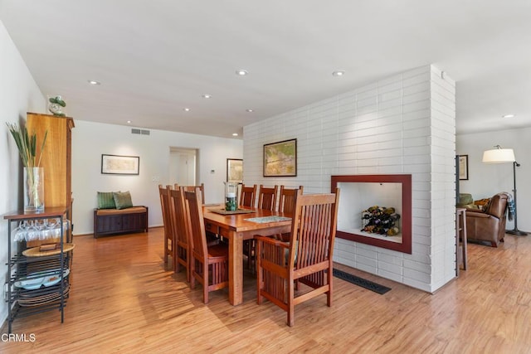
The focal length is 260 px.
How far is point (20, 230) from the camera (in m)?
2.115
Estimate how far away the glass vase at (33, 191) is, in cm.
231.1
